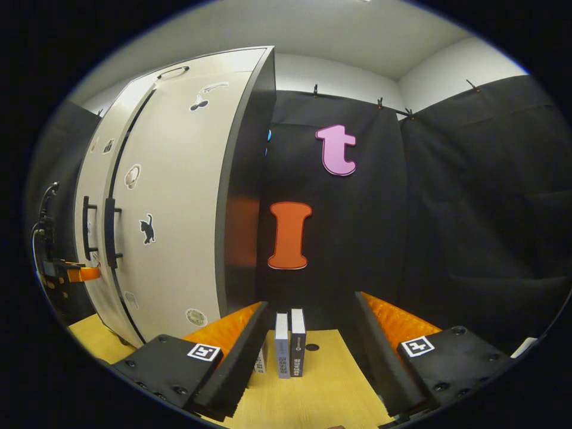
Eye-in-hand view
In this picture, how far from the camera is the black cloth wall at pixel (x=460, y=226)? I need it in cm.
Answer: approximately 50.0 cm
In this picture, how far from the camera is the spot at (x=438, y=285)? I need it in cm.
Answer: approximately 54.1 cm
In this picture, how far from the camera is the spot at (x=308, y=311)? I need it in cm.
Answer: approximately 72.4 cm
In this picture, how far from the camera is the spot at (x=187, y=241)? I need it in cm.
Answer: approximately 29.2 cm
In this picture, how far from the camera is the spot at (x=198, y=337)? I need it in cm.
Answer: approximately 7.9 cm
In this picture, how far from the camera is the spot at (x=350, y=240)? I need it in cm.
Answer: approximately 75.5 cm
